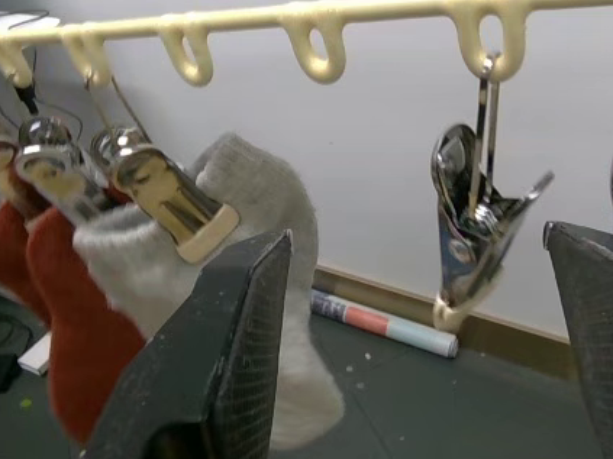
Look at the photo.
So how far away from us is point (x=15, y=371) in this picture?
1162 millimeters
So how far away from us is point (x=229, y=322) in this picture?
73 millimeters
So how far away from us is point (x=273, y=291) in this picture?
90 millimeters
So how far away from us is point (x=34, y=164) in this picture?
194 millimeters
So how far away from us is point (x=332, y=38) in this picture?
134 millimeters
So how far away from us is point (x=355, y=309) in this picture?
1204 millimeters
